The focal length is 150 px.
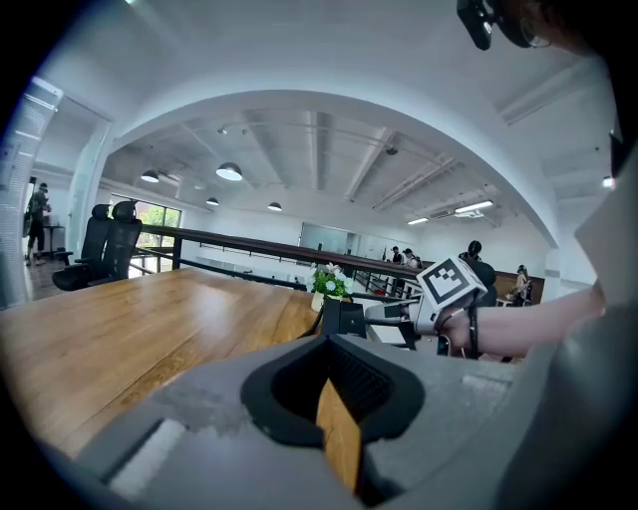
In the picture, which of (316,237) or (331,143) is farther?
(316,237)

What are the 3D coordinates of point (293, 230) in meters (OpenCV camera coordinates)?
(-0.917, -0.917, 5.115)

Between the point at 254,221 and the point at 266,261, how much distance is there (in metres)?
1.518

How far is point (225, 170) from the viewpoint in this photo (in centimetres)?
235.2

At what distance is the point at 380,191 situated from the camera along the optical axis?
472.6cm

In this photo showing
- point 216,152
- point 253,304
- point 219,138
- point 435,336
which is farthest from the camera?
point 216,152

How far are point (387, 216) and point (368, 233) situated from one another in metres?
1.016

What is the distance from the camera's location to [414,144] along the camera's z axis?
7.732ft

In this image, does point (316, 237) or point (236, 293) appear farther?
point (316, 237)

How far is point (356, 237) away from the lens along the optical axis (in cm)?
516.2

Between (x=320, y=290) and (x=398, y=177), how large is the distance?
4.528m

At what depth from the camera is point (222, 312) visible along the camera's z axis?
1.424ft

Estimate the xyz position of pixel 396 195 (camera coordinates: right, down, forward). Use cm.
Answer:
(239.3, -193.3, 425.0)

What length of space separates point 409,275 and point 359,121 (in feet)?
9.728

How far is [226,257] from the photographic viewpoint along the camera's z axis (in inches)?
199.32

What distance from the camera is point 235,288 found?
2.192 feet

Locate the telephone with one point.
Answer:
(343,320)

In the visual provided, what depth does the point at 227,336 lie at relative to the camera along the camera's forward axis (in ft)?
1.076
